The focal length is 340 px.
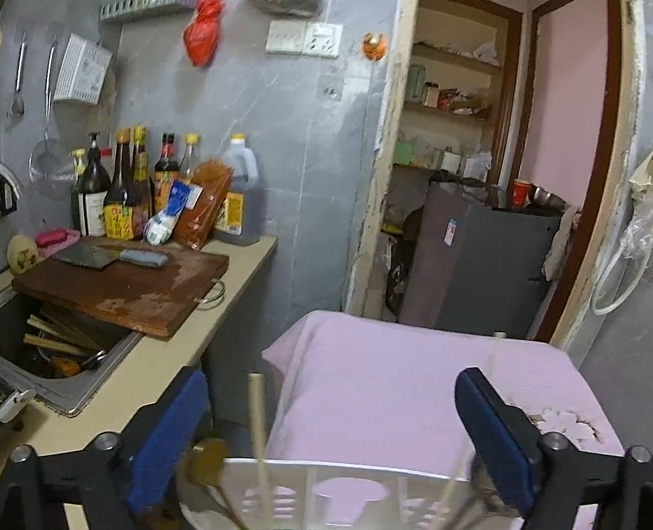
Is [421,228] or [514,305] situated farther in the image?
[421,228]

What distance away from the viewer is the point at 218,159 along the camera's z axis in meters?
0.756

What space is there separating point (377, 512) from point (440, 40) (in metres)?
2.309

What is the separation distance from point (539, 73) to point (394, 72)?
140.6 centimetres

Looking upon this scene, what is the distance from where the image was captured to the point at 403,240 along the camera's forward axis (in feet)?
6.227

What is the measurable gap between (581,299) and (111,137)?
4.855 feet

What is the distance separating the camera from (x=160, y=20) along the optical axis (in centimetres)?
65.6

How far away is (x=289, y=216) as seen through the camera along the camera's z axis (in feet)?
2.756

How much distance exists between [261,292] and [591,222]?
1.029m

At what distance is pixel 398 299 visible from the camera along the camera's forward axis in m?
1.884

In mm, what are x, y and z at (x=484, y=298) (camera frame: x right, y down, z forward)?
(636, 130, 1269)

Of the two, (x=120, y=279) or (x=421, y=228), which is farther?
(x=421, y=228)

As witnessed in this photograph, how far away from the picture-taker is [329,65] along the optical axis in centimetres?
69.3

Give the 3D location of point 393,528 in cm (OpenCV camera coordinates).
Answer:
(4.9, 19.5, 19.4)

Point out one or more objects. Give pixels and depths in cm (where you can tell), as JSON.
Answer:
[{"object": "pale chopstick", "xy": [259, 446]}, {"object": "sink", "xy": [60, 341], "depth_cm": 46.3}, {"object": "pink cloth", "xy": [392, 391], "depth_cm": 41.0}, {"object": "doorway", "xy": [503, 142], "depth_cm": 177.3}, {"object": "wooden cutting board", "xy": [127, 280], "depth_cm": 50.1}, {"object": "brass spoon", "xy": [204, 465]}]

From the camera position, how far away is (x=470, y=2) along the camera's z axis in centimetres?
148.3

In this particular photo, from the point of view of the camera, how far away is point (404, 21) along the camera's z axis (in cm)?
64.3

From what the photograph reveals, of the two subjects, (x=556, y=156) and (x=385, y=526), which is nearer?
(x=385, y=526)
